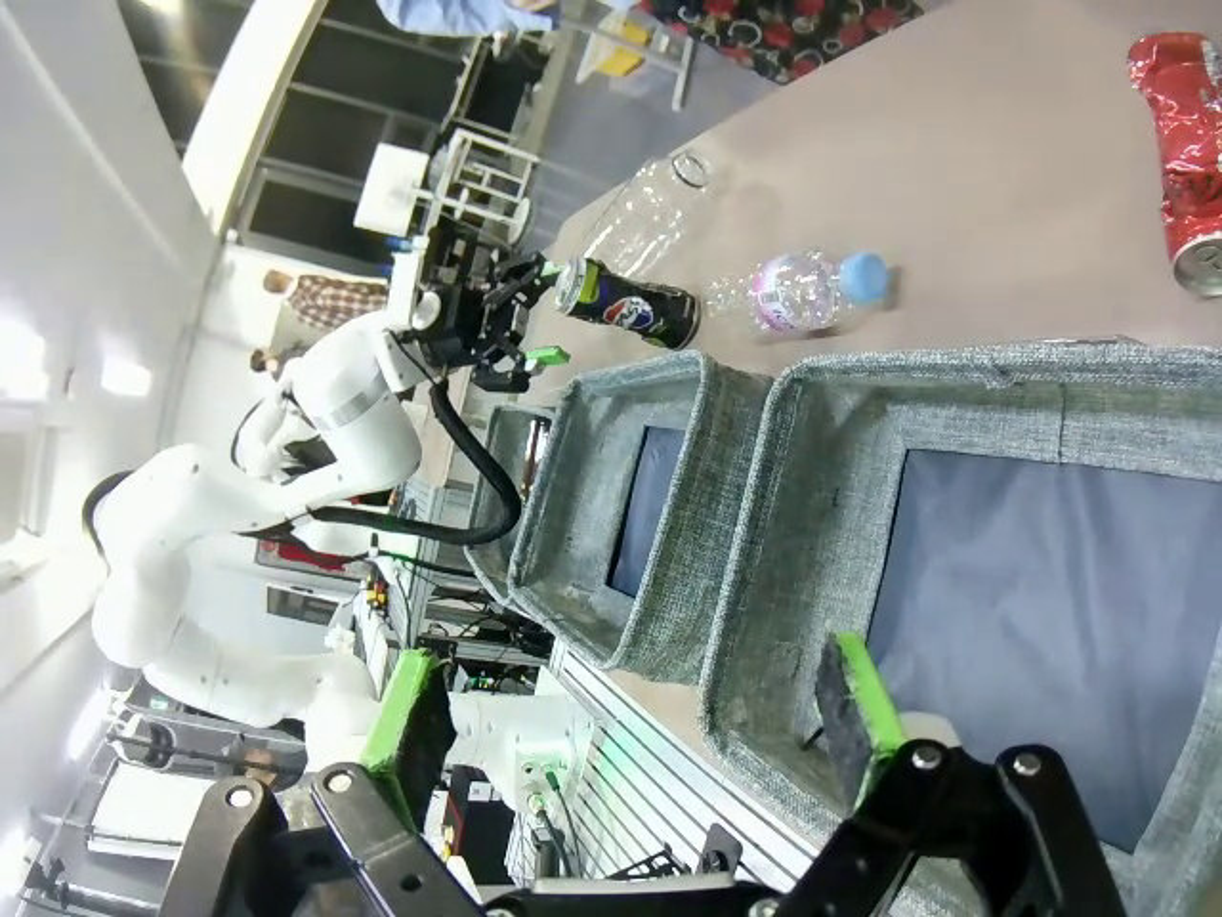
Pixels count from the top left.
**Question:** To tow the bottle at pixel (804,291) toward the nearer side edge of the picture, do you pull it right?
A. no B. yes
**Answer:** B.

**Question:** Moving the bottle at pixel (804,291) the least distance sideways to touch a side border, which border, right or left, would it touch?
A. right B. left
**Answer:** A.

